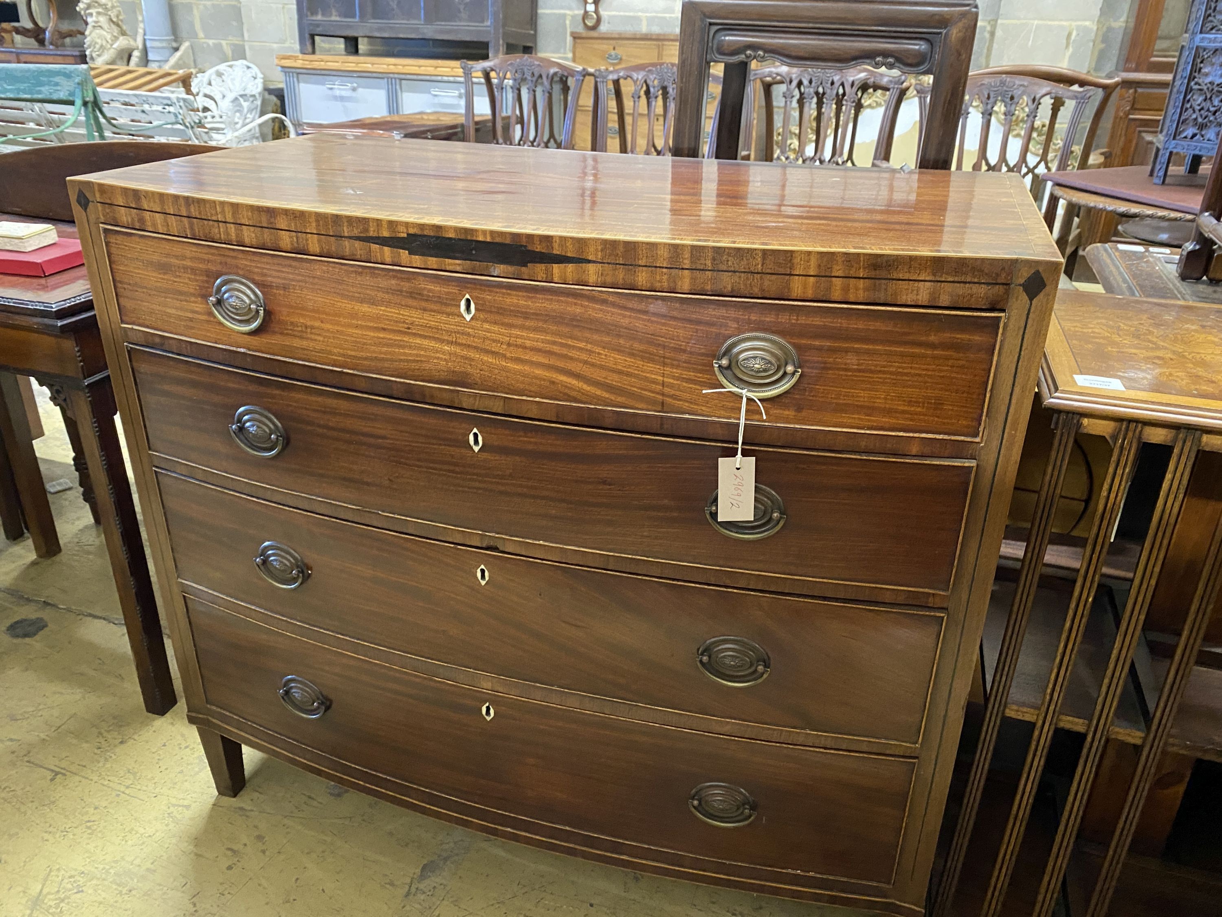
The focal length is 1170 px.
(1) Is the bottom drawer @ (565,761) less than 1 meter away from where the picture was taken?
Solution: nope
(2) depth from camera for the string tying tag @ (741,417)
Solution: 1.17 meters
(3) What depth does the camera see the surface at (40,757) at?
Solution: 1.86 meters
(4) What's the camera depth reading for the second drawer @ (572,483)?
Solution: 1.27 meters
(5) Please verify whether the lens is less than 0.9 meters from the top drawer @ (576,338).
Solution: nope
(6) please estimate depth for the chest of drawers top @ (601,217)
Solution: 1.23 meters
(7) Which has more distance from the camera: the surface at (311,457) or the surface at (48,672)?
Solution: the surface at (48,672)
